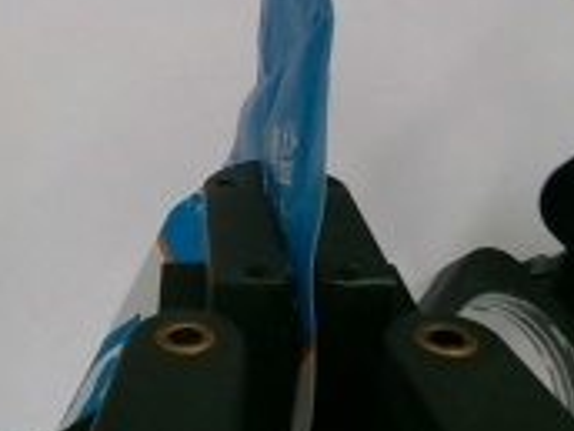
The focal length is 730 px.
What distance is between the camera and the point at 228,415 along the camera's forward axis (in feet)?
0.210

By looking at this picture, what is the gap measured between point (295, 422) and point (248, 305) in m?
0.015

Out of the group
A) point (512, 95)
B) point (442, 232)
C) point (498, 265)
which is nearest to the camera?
point (498, 265)

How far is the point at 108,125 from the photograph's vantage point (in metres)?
0.298

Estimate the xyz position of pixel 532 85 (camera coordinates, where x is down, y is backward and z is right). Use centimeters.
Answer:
(-7.7, -44.5, 14.2)

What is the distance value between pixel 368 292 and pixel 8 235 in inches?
8.10

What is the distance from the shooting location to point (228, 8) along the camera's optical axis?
35.8cm

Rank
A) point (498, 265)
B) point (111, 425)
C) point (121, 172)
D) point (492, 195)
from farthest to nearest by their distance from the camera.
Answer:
point (492, 195)
point (121, 172)
point (498, 265)
point (111, 425)

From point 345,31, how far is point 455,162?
8.9 centimetres

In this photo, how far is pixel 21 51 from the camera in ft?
0.958

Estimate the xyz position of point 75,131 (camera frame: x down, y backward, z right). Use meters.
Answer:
(-0.034, -0.288, -0.087)

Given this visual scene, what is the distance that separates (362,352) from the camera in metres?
0.085

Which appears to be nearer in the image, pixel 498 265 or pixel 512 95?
pixel 498 265

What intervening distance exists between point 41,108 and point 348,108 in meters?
0.153

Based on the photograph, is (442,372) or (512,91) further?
(512,91)

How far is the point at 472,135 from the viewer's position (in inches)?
15.81

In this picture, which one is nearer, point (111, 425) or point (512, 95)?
point (111, 425)

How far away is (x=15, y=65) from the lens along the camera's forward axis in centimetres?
28.8

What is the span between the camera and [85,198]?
278 mm

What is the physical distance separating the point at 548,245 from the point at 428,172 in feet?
0.251

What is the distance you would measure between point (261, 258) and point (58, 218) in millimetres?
200

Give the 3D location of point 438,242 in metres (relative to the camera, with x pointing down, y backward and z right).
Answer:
(0.013, -0.358, 0.071)

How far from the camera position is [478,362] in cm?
7.3
